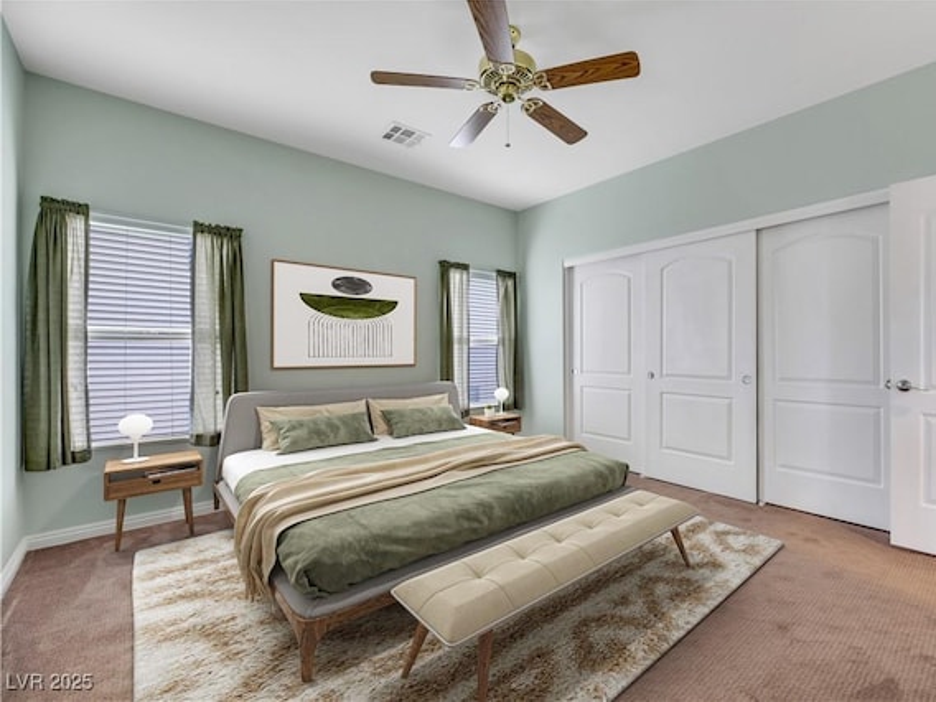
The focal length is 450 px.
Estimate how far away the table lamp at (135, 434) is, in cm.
291.7
